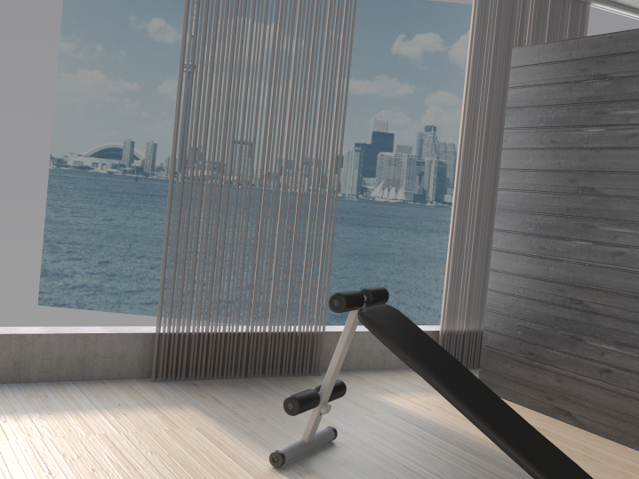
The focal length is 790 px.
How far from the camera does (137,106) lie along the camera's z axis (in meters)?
33.7

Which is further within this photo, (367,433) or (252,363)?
(252,363)

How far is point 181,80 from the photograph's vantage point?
14.2ft

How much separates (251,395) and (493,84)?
8.96ft

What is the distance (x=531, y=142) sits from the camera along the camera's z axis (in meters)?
4.71

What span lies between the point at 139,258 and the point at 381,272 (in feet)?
34.5

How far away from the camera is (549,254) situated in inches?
179

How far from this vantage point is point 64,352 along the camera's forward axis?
420cm

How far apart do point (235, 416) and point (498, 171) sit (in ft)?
8.95

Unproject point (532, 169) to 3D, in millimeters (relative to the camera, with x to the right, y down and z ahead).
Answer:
(1266, -418, 4697)

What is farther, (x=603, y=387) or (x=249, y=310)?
(x=249, y=310)

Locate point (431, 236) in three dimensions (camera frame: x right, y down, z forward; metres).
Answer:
(4.85, -0.12, 34.25)

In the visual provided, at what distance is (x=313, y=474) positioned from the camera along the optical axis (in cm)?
322

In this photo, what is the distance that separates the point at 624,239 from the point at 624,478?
123cm

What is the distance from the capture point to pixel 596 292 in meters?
4.26

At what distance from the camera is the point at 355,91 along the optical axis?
3383 cm

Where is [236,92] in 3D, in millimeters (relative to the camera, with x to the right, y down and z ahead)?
(-472, -837, 4468)

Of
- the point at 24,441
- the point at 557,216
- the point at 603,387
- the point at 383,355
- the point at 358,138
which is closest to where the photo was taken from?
the point at 24,441

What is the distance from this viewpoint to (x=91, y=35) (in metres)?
33.5

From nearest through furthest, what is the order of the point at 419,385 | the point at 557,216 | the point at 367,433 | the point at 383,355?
the point at 367,433, the point at 557,216, the point at 419,385, the point at 383,355

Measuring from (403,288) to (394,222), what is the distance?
114 inches

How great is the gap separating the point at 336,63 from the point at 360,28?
30.0 metres

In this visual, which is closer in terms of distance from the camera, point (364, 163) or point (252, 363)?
point (252, 363)
